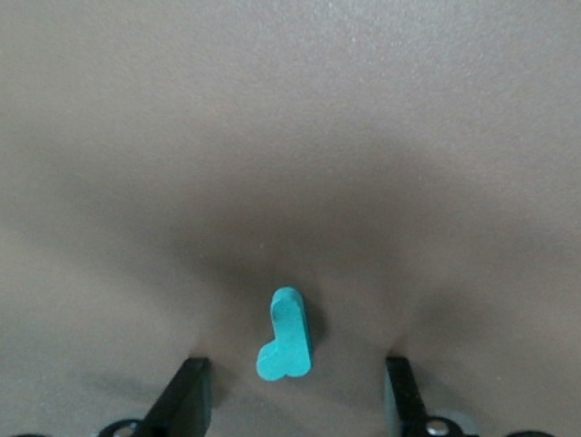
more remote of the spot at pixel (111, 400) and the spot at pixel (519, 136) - the spot at pixel (111, 400)
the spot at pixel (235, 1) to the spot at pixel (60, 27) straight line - 0.047 meters
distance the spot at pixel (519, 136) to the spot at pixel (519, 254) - 0.035 meters
